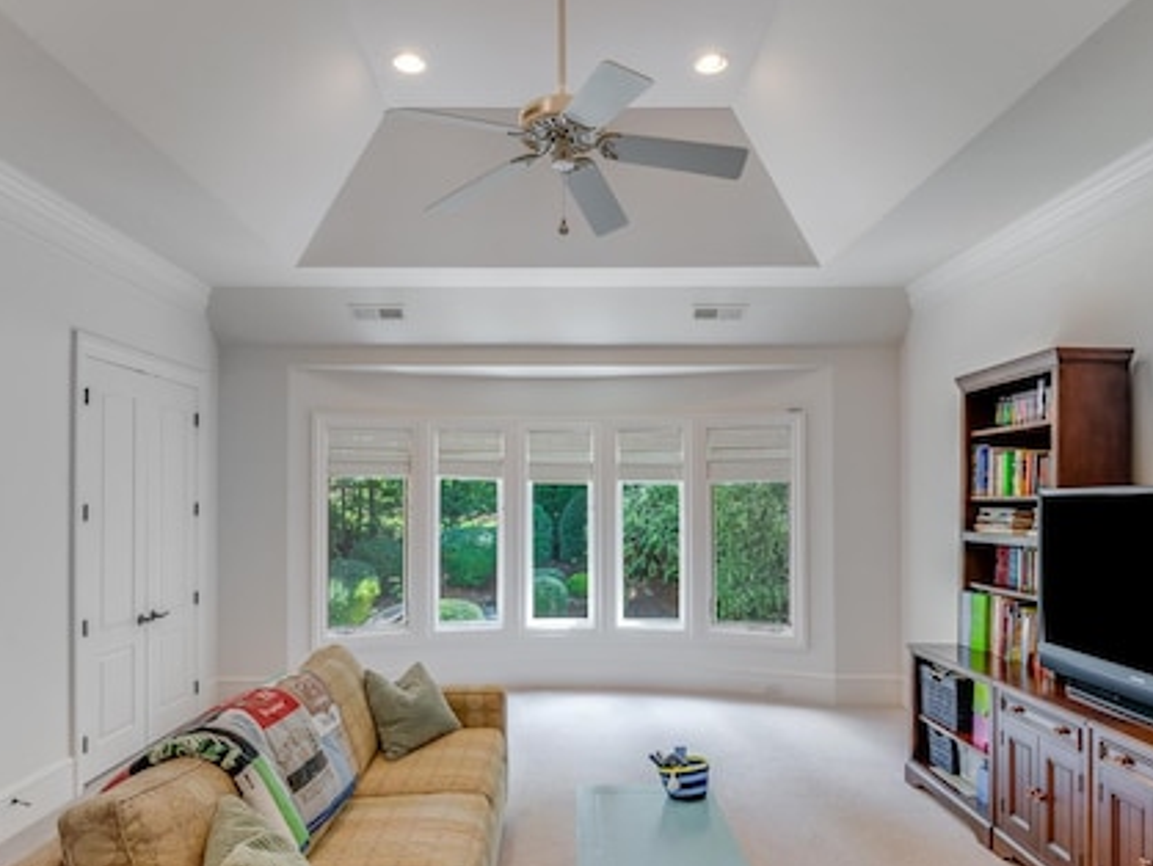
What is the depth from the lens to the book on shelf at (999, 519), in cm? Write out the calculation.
Edge pixels: (971, 519), (1035, 519)
True span across the line of sight ≈ 31.3 cm
Span in pixels = 1035 - 971 = 64 px
Focal length ≈ 780 px
Distance from the camera = focal length * true span / span in pixels = 780 * 31.3 / 64 = 381.5 cm
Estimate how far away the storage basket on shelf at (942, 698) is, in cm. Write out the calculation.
Edge pixels: (921, 663), (969, 733)
True span across the line of sight ≈ 42.1 cm
Span in pixels = sqrt((969 - 921)^2 + (733 - 663)^2) = 85 px
Distance from the camera = focal length * true span / span in pixels = 780 * 42.1 / 85 = 386.3 cm
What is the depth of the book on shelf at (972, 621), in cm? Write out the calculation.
Edge pixels: (977, 591), (972, 651)
True span across the line of sight ≈ 30.7 cm
Span in pixels = sqrt((977 - 972)^2 + (651 - 591)^2) = 60 px
Distance from the camera = focal length * true span / span in pixels = 780 * 30.7 / 60 = 399.1 cm
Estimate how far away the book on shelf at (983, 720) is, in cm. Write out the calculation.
Edge pixels: (983, 679), (980, 750)
True span across the line of sight ≈ 33.2 cm
Span in pixels = sqrt((983 - 980)^2 + (750 - 679)^2) = 71 px
Distance from the camera = focal length * true span / span in pixels = 780 * 33.2 / 71 = 364.7 cm
